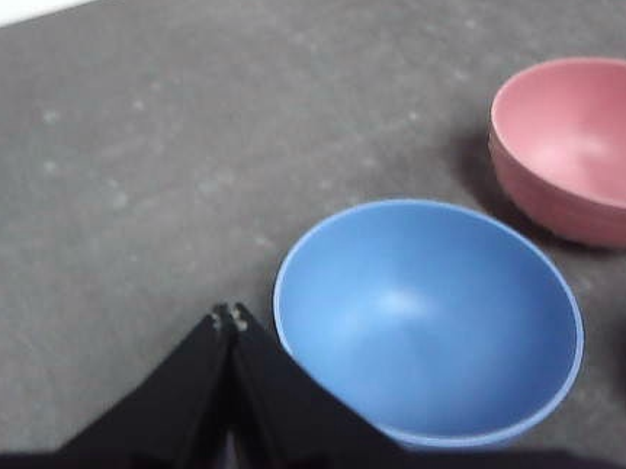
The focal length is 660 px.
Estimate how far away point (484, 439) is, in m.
0.293
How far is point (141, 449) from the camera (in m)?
0.079
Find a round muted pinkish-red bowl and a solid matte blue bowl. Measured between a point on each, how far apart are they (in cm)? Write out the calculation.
Round muted pinkish-red bowl: at (584, 129), depth ~ 50.1 cm
Solid matte blue bowl: at (419, 308), depth ~ 40.7 cm
Offset across the image ~ 19.3 cm
Depth offset = 50.1 - 40.7 = 9.4 cm
Straight-line distance = sqrt(offset across the image**2 + depth offset**2) = sqrt(19.3**2 + 9.4**2) = 21.5 cm
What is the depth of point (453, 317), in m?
0.394
